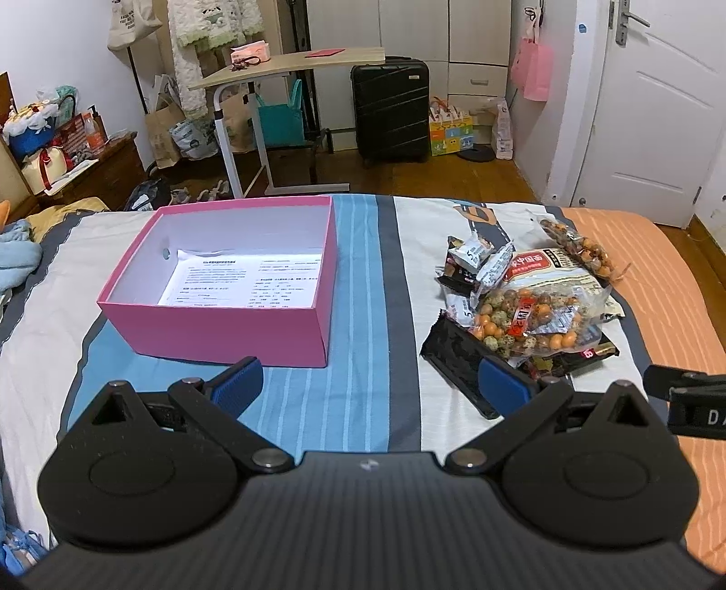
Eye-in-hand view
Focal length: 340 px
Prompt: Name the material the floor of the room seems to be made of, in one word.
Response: Wood

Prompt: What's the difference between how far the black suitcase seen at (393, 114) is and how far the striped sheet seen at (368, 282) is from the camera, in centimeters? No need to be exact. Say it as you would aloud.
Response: Ninety-seven centimetres.

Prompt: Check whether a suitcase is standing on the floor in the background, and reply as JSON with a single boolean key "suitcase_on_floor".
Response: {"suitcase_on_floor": true}

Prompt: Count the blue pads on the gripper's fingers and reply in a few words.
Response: Two blue pads

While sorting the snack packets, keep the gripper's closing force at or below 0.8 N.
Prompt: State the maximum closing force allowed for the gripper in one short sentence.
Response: The maximum closing force allowed is 0.8 N.

